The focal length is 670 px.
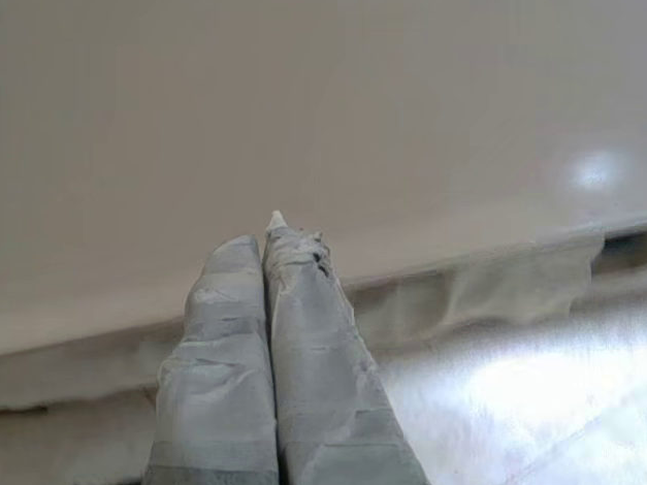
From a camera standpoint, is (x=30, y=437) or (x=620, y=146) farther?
(x=30, y=437)

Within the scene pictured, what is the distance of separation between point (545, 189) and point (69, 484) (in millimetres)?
1051

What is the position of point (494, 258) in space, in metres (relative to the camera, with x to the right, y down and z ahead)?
(0.065, 0.007, 0.275)

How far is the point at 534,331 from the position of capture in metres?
1.188

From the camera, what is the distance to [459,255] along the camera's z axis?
275mm

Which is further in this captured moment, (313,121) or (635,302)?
(635,302)

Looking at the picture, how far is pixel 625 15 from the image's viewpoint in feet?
0.991

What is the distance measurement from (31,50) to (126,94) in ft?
0.165

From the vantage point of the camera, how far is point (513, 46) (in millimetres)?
297

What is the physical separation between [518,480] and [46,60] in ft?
3.491

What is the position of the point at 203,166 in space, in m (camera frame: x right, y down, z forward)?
(-0.051, -0.032, 0.278)

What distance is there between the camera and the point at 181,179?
0.276 metres

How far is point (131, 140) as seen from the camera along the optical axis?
279 millimetres

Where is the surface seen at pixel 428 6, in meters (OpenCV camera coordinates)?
(0.043, -0.099, 0.300)

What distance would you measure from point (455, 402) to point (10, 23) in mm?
1009

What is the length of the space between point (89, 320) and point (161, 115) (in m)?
0.093

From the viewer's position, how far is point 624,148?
0.289m

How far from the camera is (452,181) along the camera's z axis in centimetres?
28.2

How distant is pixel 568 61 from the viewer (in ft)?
0.973

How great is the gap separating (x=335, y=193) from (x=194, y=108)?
71 millimetres

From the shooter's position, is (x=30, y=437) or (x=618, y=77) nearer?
(x=618, y=77)
